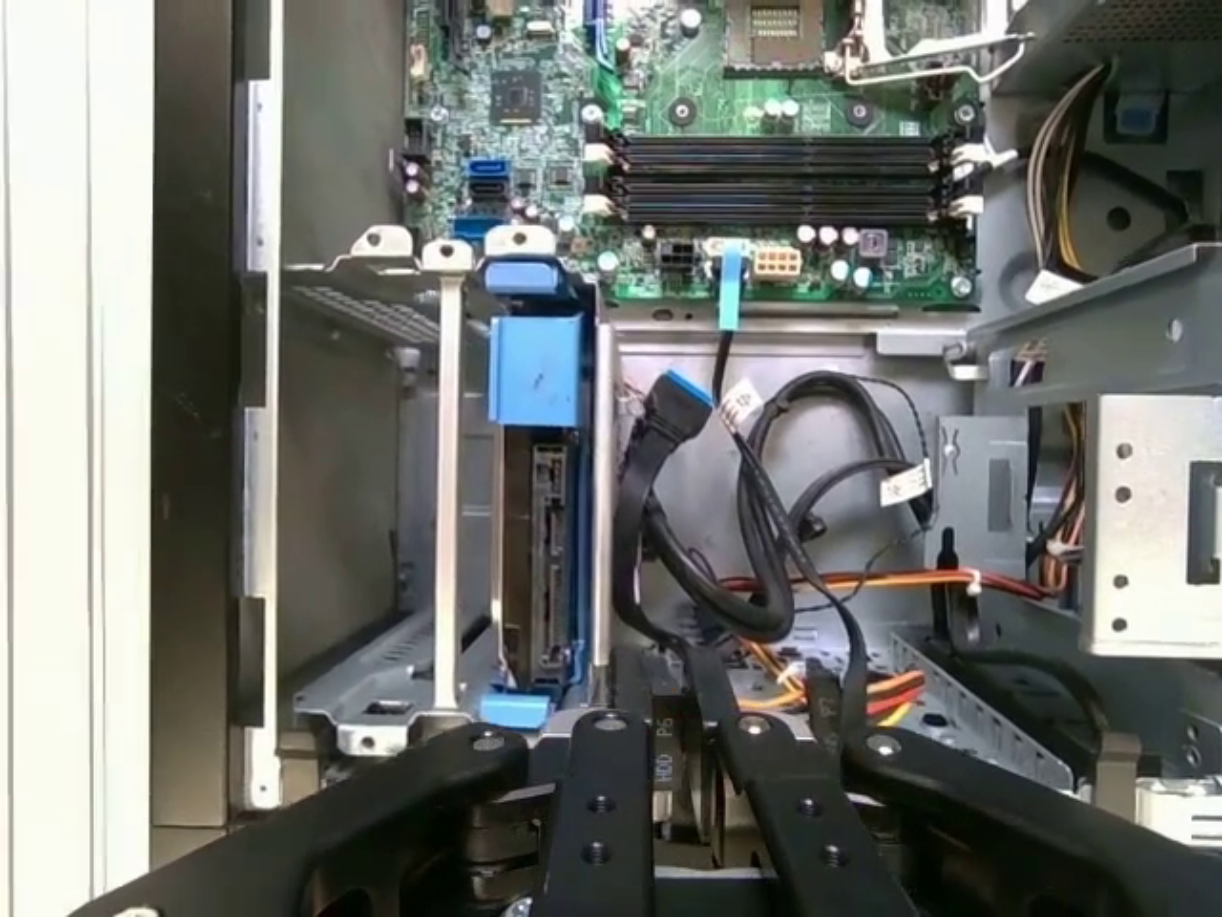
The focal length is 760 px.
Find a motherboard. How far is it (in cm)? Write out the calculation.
Pixel: (684, 138)
Endpoints: (401, 154), (949, 154)
Apparent span = 949 − 401 = 548 px
Physical span ≈ 22.7 cm
Depth = focal length × physical span ÷ apparent span = 760 × 22.7 ÷ 548 = 31.5 cm
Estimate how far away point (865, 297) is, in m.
0.319
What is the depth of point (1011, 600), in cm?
27.7
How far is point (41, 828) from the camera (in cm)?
35.6
